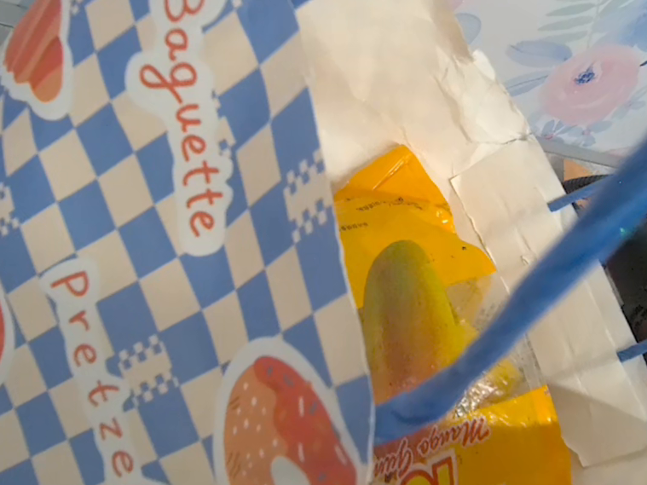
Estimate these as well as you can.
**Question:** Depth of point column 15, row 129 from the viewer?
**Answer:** 15.0 centimeters

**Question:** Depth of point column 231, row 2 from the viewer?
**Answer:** 11.2 centimeters

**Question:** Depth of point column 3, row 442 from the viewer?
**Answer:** 16.2 centimeters

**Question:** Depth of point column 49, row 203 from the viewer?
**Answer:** 14.6 centimeters

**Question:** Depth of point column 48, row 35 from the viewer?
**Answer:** 14.1 centimeters

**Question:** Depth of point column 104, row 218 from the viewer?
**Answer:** 13.8 centimeters

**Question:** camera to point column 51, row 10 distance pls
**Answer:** 14.1 centimeters

